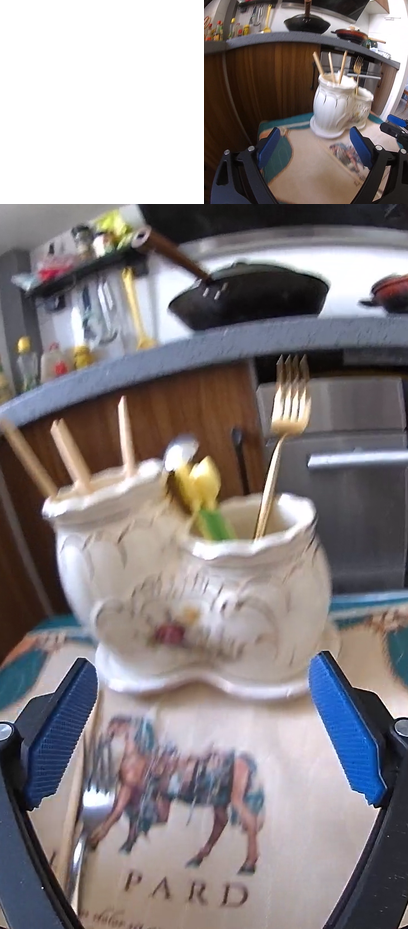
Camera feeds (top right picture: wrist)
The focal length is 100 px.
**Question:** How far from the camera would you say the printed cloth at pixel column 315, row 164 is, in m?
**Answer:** about 0.179 meters

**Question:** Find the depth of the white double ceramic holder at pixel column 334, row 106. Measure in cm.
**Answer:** about 18.2 centimeters

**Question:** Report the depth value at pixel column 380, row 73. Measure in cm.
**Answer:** about 63.3 centimeters

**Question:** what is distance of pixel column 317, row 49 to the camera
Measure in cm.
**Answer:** about 41.7 centimeters

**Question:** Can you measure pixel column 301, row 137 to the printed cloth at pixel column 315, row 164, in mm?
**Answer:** about 82 millimeters

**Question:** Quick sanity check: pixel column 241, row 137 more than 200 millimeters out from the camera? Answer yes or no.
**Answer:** yes

